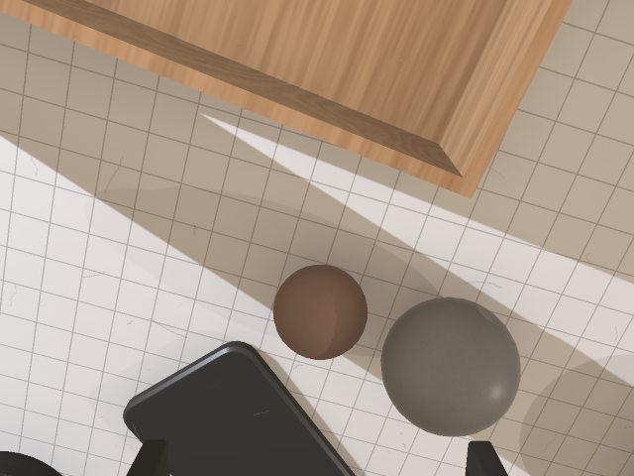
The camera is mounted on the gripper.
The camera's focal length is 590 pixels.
> Please report the distance between the lens and the spot at pixel <506, 377>. In mm, please.
223
> Please report the distance between the lens and the spot at pixel <403, 217>. In mm, please.
254
> Please report the distance between the lens and the spot at pixel <474, 65>. In mm, please.
227
> Please report the distance between the lens and the ball @ <451, 367>. In mm, please.
219
> Please report the distance between the lens and the spot at pixel <145, 118>. In mm, please.
243
